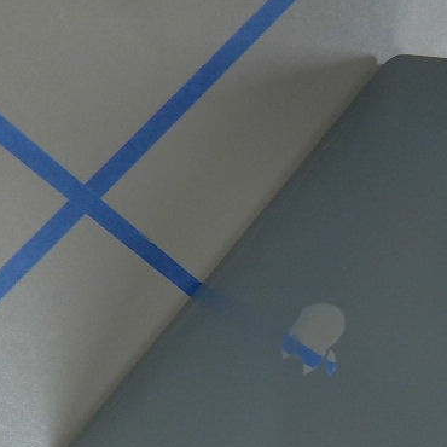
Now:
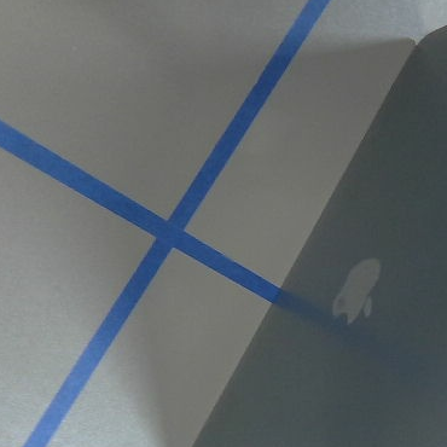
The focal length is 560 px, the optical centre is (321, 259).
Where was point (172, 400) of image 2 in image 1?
[55, 375]
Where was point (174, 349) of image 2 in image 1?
[67, 322]
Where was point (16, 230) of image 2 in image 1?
out of view
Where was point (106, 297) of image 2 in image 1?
[1, 253]
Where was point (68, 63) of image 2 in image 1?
out of view
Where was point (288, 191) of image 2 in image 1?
[222, 180]
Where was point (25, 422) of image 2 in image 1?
out of view
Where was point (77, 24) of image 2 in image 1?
out of view
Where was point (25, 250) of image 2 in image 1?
out of view
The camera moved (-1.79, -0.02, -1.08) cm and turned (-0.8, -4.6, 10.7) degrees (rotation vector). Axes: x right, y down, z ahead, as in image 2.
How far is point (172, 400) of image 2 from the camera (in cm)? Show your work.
Match in image 1: (55, 375)
Lens distortion: small
With the camera's turn undone = (55, 375) rotated by (0.8, 4.6, -10.7) degrees = (133, 405)
Disparity in x = 133 − 172 = -39 px
Pixels from centre = 133 − 321 = -188 px
Depth = (focal length × move right − pixels from centre × move ahead) ÷ disparity = (560 × (-1.79) − (-188) × (-1.08)) ÷ (-39) = (-1002.4 − 203.04) ÷ (-39) = -1205.44 ÷ (-39) = 30.9 cm
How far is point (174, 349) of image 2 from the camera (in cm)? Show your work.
Match in image 1: (67, 322)
Lens distortion: small
With the camera's turn undone = (67, 322) rotated by (0.8, 4.6, -10.7) degrees = (134, 353)
Disparity in x = 134 − 174 = -40 px
Pixels from centre = 134 − 321 = -187 px
Depth = (focal length × move right − pixels from centre × move ahead) ÷ disparity = (560 × (-1.79) − (-187) × (-1.08)) ÷ (-40) = (-1002.4 − 201.96) ÷ (-40) = -1204.36 ÷ (-40) = 30.1 cm
